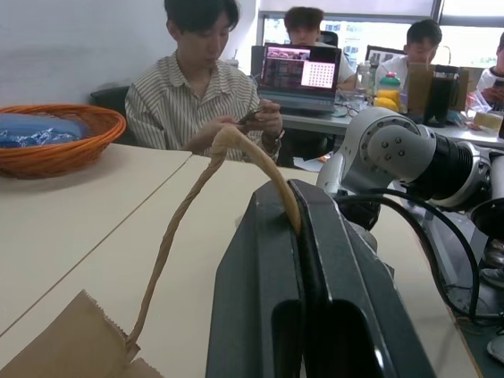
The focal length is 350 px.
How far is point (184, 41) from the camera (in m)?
0.93
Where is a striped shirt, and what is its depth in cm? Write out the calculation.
Pixel: (165, 112)
Edges: (166, 57), (202, 126)
Apparent size = √((202 - 166)² + (126 - 57)²) = 78 px
Real size ≈ 21.7 cm
Depth = focal length · real size / apparent size = 350 · 21.7 / 78 = 97.4 cm
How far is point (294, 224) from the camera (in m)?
0.07
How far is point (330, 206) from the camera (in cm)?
7.6
